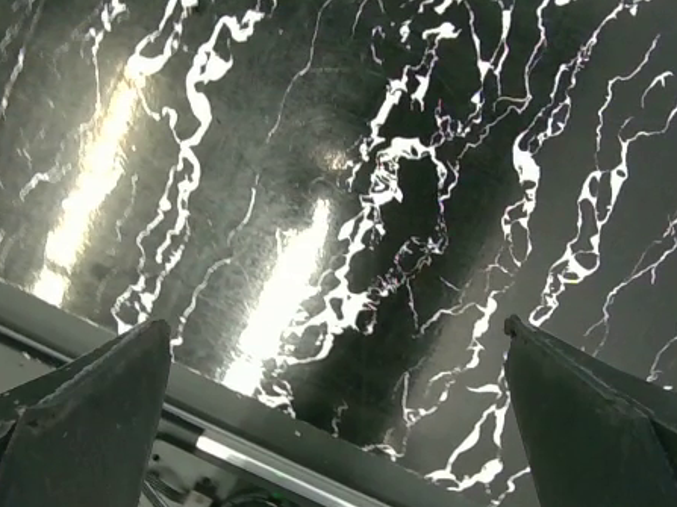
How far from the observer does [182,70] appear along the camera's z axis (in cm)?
39.3

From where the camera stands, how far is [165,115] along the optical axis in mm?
399

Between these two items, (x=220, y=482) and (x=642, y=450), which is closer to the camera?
(x=642, y=450)

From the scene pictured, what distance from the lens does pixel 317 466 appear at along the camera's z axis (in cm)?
44.1

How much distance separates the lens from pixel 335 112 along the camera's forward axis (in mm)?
395

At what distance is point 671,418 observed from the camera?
8.3 cm

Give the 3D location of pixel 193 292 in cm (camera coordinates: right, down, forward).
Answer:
(-10.3, 2.8, 42.0)

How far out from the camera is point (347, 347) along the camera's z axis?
0.423 m

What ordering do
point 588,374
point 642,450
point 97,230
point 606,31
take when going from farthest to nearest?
point 97,230 > point 606,31 > point 588,374 > point 642,450

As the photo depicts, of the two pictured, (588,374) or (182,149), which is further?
(182,149)

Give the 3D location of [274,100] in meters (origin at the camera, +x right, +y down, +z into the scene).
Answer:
(-0.042, -0.102, 0.395)

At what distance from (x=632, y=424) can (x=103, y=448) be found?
0.090 meters

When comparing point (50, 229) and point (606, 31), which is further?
point (50, 229)

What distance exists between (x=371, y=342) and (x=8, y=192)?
275 mm

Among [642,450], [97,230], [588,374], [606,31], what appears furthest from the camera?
[97,230]

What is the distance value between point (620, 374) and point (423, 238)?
0.306 metres

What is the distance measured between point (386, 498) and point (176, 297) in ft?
0.710

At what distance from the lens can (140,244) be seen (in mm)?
415

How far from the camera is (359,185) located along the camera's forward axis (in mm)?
403

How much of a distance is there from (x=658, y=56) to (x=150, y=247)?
0.363m

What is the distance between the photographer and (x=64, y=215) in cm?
41.3

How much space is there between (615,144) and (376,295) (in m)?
0.190

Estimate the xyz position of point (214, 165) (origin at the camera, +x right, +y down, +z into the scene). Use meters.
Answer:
(-0.084, -0.060, 0.404)
